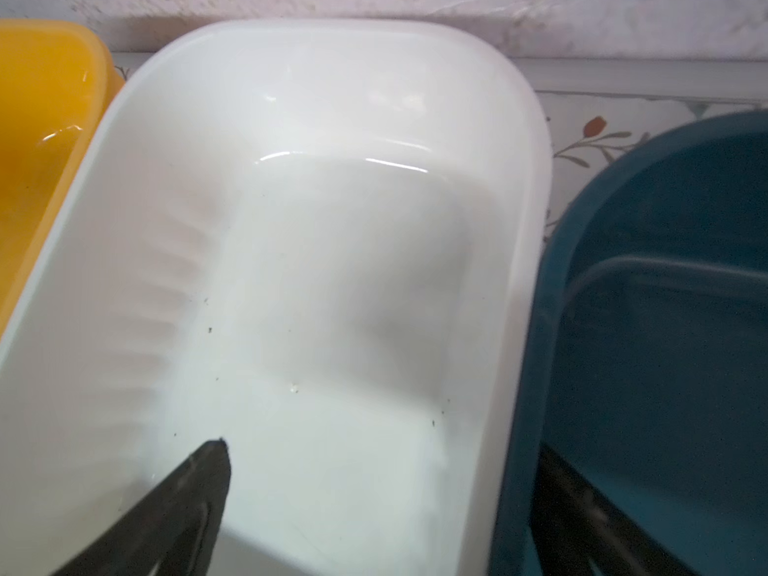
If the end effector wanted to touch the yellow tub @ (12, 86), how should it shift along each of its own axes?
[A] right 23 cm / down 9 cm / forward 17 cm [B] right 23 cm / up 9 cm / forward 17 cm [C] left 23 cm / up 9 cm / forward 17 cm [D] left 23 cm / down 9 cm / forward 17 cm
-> [C]
